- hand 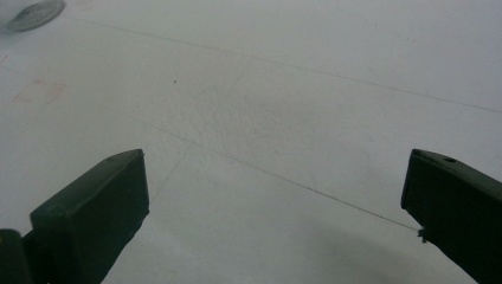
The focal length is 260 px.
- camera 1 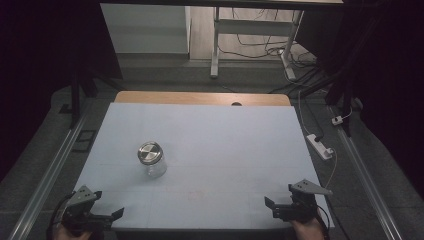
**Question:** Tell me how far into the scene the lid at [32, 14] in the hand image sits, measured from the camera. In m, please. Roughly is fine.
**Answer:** The depth is 0.32 m.

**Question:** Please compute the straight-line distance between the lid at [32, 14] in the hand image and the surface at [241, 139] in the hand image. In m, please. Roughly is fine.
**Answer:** 0.34 m or so.

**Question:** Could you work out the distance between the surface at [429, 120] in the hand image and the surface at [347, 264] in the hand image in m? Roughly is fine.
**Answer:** It's about 0.11 m.

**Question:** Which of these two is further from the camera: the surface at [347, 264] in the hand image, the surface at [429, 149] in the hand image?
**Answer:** I think the surface at [429, 149] in the hand image.

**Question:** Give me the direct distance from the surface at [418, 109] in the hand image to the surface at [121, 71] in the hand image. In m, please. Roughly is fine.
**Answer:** I get 0.24 m.

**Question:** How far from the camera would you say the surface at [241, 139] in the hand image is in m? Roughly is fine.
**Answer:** It's about 0.18 m away.

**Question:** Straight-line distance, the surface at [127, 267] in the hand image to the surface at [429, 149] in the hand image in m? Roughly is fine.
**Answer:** Roughly 0.19 m in a straight line.

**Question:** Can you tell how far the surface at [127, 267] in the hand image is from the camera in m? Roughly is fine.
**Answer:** About 0.14 m.

